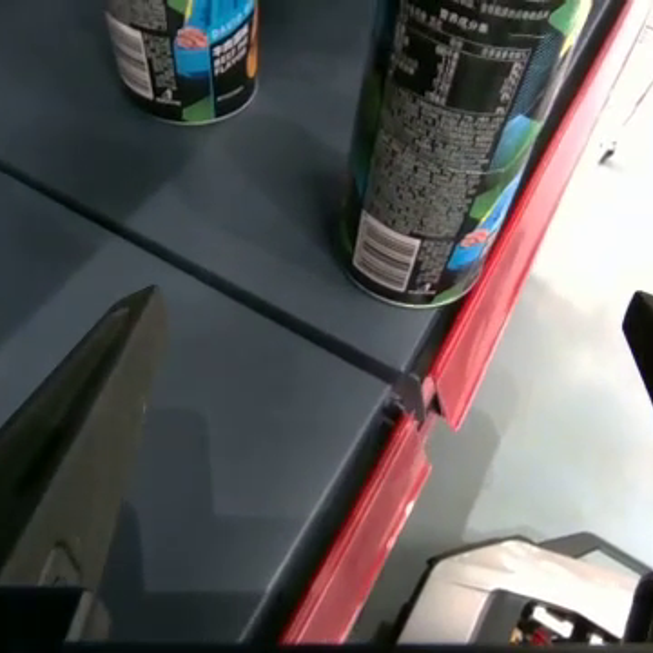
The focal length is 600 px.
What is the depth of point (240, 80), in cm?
28.3
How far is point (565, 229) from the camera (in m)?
1.541
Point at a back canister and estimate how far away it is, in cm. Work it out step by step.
Position in the image: (184, 53)
Edge pixels: (116, 62), (256, 62)
Size in pixels = 256 - 116 = 140 px
Physical size ≈ 6.3 cm
Depth = focal length × physical size / size in pixels = 600 × 6.3 / 140 = 27.0 cm
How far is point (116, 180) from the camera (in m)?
0.268
